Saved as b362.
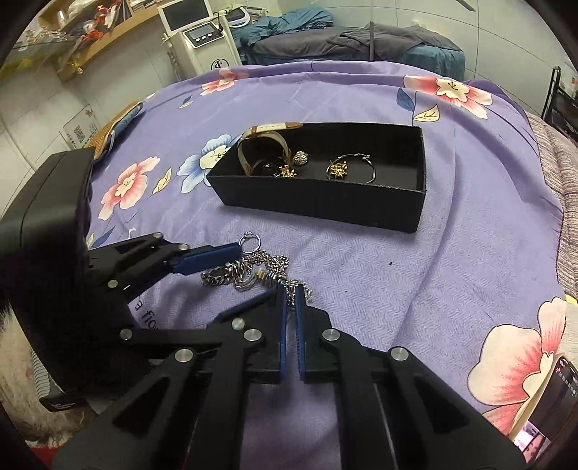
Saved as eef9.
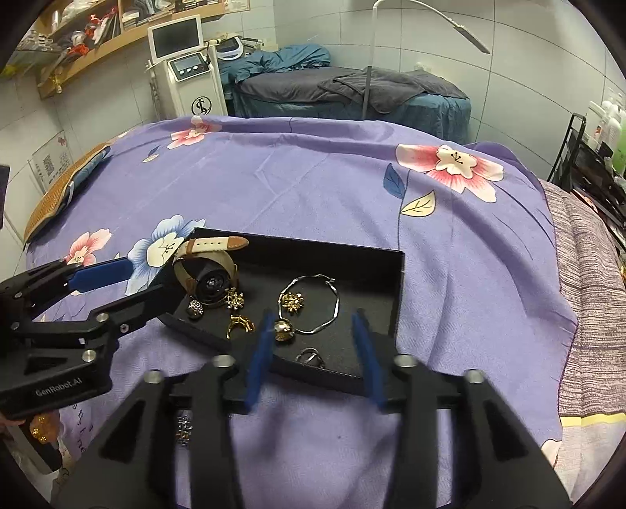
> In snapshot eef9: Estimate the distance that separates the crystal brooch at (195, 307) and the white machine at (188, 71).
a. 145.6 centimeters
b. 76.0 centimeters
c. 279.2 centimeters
a
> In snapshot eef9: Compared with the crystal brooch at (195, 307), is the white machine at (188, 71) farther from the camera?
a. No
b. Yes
b
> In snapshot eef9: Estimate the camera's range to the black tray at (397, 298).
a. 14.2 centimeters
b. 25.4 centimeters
a
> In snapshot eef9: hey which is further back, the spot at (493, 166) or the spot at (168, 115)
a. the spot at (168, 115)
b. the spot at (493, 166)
a
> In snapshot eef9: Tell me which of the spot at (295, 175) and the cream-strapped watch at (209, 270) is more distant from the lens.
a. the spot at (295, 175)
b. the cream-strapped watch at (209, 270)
a
